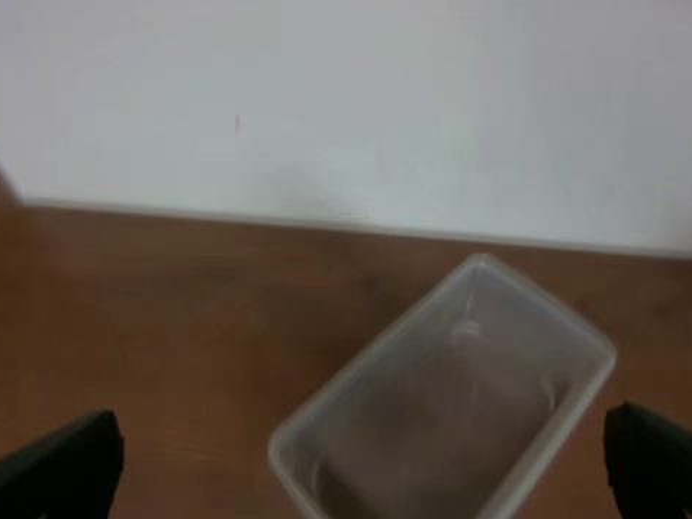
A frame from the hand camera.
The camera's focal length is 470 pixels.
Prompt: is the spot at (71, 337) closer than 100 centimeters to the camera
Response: Yes

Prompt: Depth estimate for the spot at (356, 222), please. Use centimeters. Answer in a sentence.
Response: Seen from the camera, the spot at (356, 222) lies at a depth of 69.0 centimeters.

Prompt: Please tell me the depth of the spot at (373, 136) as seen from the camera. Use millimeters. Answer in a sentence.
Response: The estimated depth of the spot at (373, 136) from the camera is 573 millimeters.

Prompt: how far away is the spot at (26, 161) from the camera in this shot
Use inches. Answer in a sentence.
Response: From where the picture was taken, the spot at (26, 161) is about 26.3 inches away.

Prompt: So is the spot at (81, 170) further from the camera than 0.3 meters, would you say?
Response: Yes

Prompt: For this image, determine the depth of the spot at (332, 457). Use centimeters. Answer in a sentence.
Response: The z-distance from the camera to the spot at (332, 457) is 49.6 centimeters.

